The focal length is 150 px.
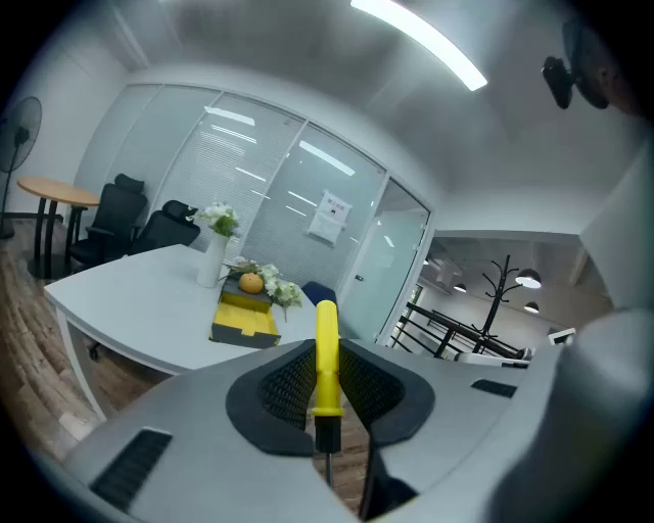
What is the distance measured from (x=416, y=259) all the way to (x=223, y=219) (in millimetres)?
2236

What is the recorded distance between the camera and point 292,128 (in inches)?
52.73

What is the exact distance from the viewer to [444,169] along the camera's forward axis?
1.975 meters

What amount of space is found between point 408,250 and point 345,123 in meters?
1.907

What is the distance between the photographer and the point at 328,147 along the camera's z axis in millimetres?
1480

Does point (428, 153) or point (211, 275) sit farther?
point (428, 153)

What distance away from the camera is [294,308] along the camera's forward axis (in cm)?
79.4

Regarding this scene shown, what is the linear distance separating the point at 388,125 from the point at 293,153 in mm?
1460

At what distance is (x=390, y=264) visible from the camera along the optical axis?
2.223m

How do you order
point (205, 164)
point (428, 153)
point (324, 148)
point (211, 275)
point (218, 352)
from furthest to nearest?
point (428, 153) > point (324, 148) > point (205, 164) > point (211, 275) > point (218, 352)

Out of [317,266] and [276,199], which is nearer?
[276,199]

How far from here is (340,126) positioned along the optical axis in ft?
4.834

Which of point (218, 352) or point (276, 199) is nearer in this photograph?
point (218, 352)

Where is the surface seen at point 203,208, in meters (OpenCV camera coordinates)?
(-1.169, -0.523, 1.204)

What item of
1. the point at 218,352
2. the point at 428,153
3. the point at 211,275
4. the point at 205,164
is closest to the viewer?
the point at 218,352

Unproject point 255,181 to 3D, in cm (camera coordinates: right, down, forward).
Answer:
(-68.3, -80.2, 132.2)

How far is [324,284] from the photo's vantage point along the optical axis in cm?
167.9

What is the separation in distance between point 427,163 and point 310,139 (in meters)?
1.801

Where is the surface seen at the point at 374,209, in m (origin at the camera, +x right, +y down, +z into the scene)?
(0.569, -0.632, 1.716)

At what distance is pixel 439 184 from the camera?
198.5 centimetres

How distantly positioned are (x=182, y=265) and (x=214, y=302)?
0.350 metres

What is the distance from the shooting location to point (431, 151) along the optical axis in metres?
1.850

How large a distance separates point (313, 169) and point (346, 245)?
2.965 ft
